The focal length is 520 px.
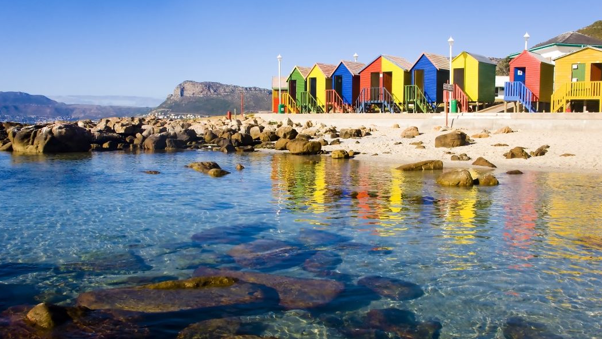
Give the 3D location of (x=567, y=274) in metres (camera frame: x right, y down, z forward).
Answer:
(3.87, 1.52, 7.69)

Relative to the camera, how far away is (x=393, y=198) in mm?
14207

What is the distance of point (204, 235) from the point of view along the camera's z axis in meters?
10.3

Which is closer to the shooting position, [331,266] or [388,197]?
[331,266]

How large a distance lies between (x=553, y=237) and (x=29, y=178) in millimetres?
17732

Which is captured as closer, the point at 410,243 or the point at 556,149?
the point at 410,243

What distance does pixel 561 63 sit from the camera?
32323 millimetres

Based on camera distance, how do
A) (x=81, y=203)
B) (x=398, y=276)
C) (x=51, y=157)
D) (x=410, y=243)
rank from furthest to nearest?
(x=51, y=157) > (x=81, y=203) > (x=410, y=243) > (x=398, y=276)

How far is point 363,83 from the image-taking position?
134ft

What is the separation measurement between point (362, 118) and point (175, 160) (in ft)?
49.3

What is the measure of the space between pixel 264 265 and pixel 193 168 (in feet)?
46.7

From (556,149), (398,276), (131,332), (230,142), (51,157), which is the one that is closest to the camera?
(131,332)

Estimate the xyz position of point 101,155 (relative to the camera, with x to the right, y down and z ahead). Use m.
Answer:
(-11.87, -0.86, 30.90)

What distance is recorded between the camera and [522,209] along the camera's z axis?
12.6 m

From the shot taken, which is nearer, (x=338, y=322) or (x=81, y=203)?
(x=338, y=322)

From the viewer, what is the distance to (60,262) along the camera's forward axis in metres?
8.39

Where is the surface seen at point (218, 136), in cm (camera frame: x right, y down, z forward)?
(-624, -249, 3935)

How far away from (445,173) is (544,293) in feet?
34.0

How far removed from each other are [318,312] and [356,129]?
1025 inches

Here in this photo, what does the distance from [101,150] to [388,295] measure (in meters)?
31.3

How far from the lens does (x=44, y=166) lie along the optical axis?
78.6 ft

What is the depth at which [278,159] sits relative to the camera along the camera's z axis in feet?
85.5

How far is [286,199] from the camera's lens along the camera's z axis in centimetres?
1447
